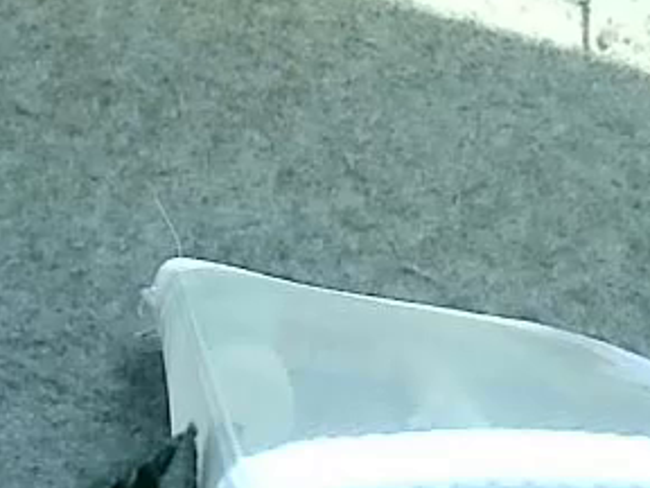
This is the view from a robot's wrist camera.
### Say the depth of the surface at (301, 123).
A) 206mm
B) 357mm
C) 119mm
B) 357mm

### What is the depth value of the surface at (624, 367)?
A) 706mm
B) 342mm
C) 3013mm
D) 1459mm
B) 342mm

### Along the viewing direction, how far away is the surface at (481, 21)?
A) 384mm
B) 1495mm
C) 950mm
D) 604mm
A) 384mm

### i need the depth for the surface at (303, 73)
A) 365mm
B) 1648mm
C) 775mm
A) 365mm

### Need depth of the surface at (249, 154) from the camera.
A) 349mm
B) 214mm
A) 349mm

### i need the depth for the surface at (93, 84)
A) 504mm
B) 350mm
B) 350mm

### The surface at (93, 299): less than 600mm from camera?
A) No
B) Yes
B) Yes

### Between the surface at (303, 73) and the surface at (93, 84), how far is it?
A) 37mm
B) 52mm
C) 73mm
C) 73mm

